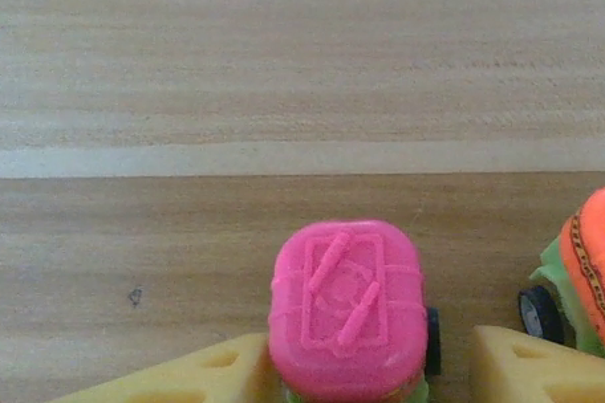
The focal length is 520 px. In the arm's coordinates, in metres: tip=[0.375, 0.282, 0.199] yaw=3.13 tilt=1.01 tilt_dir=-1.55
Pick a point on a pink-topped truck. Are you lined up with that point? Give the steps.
Pink-topped truck: pixel (344, 325)
Going straight down, the gripper lands at: (375, 355)
Error right in the image ≈ -0.003 m
Error up in the image ≈ 0.000 m
Image right, in the arm's axes = (cos(yaw), sin(yaw)) = (cos(3.13), sin(3.13)) = (-1.000, 0.012)
Image up, in the arm's axes = (-sin(yaw), cos(yaw)) = (-0.012, -1.000)
Move = error right × image right + error up × image up = -0.003 × (-1.000, 0.012) + 0.000 × (-0.012, -1.000) = (0.003, 0.000) m
New position = tip + move = (0.375, 0.282) + (0.003, 0.000) = (0.378, 0.282) m
Distance to move = √(0.003² + 0.000²) = 0.003 m
Lined up (within 0.02 m)? 0.003 < 0.02, so yes
